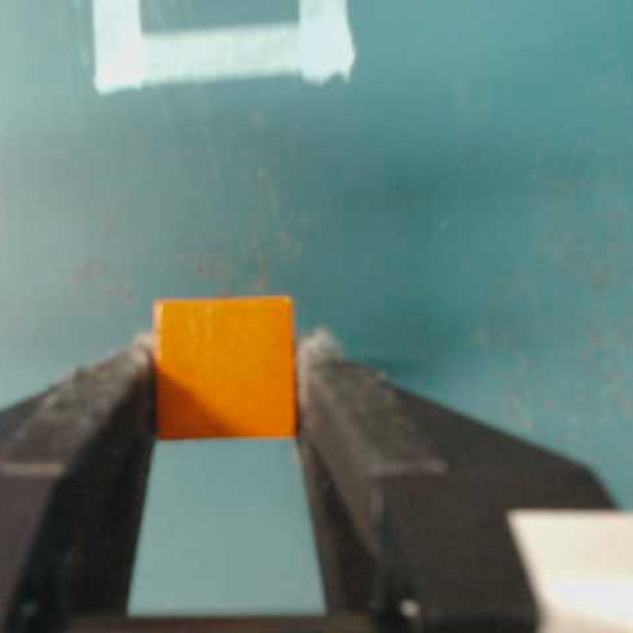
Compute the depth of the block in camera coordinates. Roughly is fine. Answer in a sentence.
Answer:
The picture puts the block at a depth of 145 millimetres.
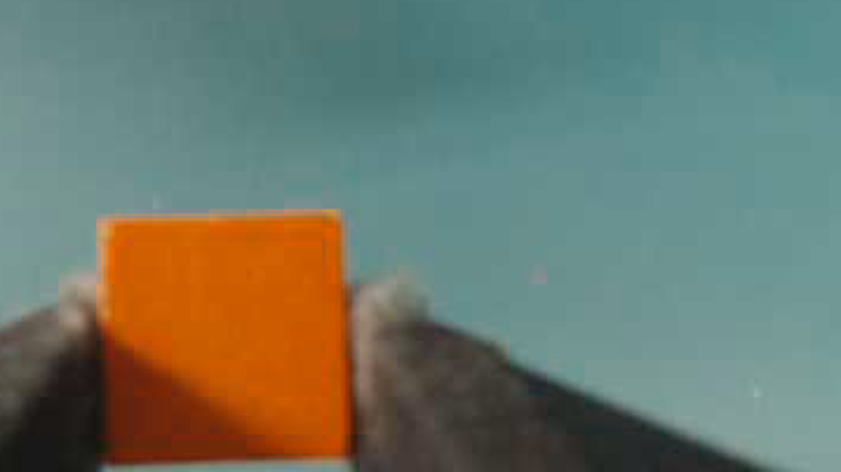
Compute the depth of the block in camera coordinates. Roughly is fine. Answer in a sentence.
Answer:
The picture puts the block at a depth of 146 millimetres.
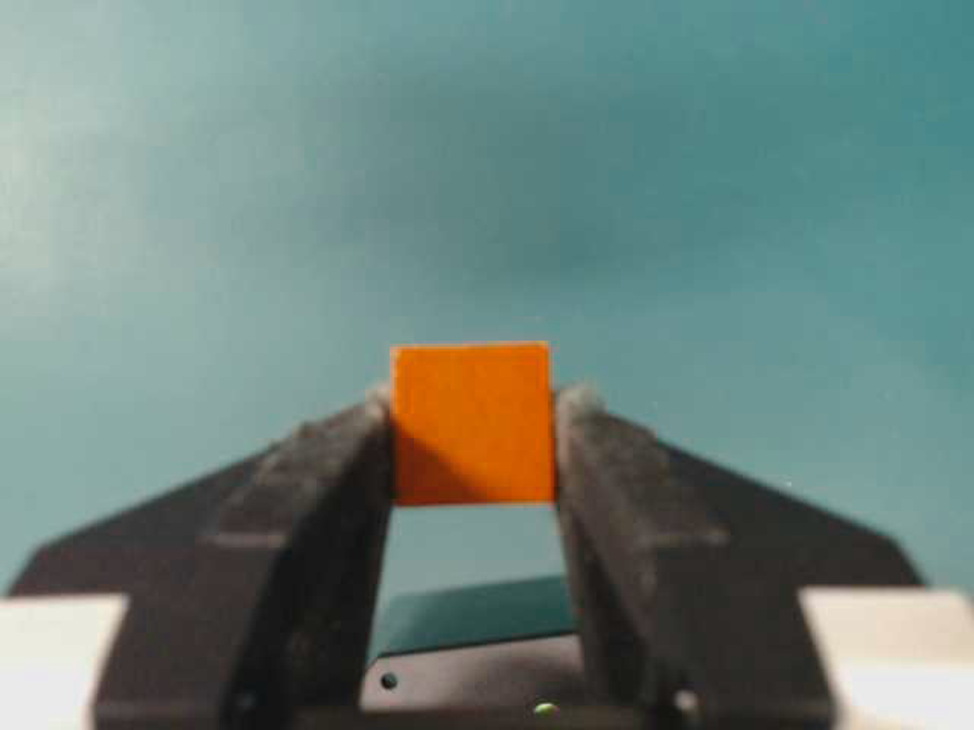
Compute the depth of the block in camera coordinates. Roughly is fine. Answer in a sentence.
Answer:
The picture puts the block at a depth of 147 millimetres.
